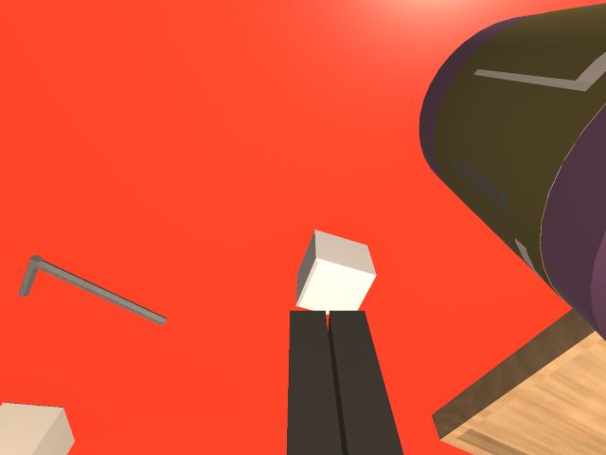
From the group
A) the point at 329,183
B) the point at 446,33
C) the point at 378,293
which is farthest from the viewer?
the point at 378,293

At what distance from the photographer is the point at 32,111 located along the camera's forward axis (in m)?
0.109

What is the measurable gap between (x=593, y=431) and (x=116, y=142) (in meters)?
0.271

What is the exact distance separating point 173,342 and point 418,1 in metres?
0.164

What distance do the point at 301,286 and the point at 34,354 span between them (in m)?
0.143

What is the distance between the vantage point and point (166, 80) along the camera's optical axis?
104mm

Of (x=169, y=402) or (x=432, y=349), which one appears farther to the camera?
(x=169, y=402)

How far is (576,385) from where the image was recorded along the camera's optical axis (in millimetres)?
164

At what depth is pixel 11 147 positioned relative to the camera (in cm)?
11.5

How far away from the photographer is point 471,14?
95 millimetres

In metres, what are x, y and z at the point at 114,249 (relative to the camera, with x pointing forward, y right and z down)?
(0.134, -0.076, 0.009)

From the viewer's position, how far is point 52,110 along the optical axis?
0.357ft

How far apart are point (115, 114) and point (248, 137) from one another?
0.144 feet

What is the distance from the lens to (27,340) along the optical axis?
0.158 metres

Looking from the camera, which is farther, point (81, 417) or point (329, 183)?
point (81, 417)

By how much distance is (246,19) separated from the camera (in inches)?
3.80

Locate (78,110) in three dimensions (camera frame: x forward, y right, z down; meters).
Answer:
(0.109, -0.073, -0.038)
